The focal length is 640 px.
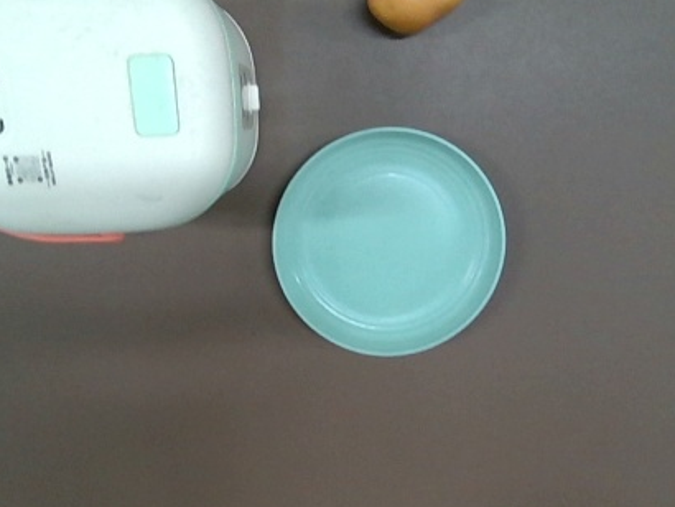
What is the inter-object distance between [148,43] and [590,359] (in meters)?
0.457

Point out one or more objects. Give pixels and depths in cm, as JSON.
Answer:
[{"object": "cooker", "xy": [73, 93], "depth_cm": 36.4}]

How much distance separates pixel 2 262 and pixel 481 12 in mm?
475

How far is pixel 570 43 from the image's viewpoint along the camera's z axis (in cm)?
52.5

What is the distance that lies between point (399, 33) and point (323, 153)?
0.116m

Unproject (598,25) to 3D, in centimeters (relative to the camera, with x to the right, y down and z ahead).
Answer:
(21.2, -18.5, 52.2)

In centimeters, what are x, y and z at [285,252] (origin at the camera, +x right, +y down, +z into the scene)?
(-4.5, 0.0, 55.5)

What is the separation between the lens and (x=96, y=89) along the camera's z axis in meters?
0.363

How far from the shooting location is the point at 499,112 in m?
0.539

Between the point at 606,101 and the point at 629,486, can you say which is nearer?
the point at 606,101

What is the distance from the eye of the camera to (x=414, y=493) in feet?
2.012

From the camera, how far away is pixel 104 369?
59.9 centimetres

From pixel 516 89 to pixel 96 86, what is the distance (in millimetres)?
335

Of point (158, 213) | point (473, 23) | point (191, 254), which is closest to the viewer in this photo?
point (158, 213)

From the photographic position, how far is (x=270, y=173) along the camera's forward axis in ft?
1.825

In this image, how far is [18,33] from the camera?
358mm

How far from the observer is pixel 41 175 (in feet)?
1.232

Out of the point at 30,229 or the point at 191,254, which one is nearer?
the point at 30,229
